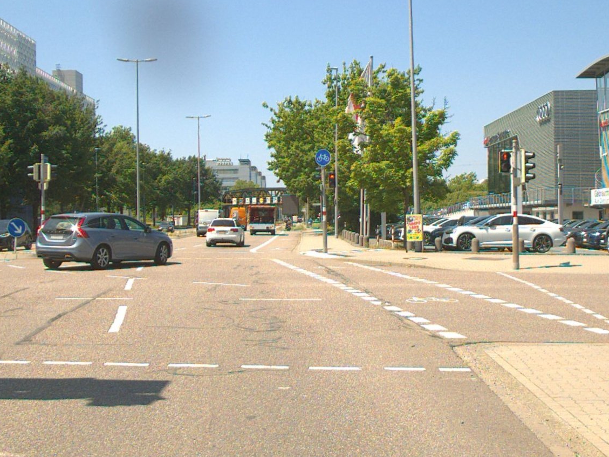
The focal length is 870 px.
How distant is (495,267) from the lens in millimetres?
23375

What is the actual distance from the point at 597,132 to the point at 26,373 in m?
73.1

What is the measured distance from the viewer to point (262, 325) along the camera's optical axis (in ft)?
37.8

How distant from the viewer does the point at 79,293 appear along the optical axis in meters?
15.8

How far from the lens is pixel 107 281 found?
18646 millimetres

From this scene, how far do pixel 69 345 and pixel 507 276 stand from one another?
1249cm

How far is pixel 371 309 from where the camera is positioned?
43.9 feet

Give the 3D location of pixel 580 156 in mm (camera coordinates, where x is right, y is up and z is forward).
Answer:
(23955, 5930, 75090)

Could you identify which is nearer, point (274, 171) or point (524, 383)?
point (524, 383)

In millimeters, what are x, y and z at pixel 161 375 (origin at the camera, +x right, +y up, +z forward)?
(-1305, -1278, 7994)

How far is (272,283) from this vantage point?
18.0m

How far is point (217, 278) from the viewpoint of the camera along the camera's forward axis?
1995cm

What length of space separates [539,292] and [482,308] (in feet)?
9.25

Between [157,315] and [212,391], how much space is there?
17.5ft

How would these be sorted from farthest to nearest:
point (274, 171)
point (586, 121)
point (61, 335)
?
1. point (586, 121)
2. point (274, 171)
3. point (61, 335)

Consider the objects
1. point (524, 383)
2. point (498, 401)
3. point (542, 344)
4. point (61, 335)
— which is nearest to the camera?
point (498, 401)

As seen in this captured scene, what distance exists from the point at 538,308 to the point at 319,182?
44.9 m

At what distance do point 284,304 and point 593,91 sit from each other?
6723 centimetres

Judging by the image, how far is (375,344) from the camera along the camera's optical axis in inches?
387

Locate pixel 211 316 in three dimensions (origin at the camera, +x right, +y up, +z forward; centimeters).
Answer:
(-132, -120, 1245)

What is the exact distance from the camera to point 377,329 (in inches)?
442

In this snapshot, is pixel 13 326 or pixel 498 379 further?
pixel 13 326

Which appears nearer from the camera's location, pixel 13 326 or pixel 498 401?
pixel 498 401
